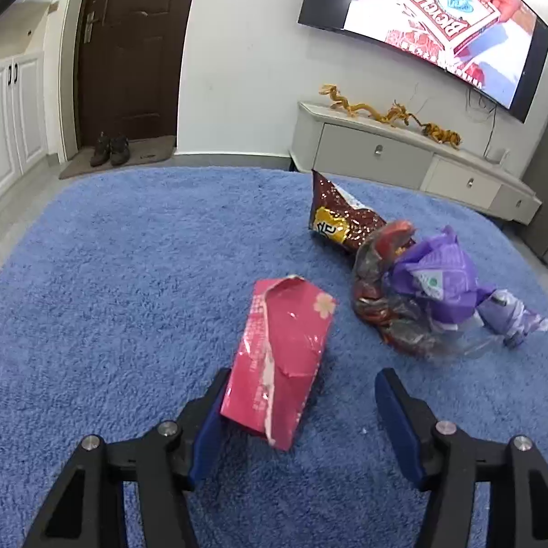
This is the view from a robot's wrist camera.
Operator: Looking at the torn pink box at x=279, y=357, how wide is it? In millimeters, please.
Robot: Around 33 millimeters
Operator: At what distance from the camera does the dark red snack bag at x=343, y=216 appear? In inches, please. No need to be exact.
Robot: Around 7 inches
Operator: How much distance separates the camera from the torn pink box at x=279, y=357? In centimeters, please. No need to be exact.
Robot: Around 11 centimeters
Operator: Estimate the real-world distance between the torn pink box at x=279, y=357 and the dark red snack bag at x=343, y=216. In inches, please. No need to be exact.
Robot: Around 5 inches
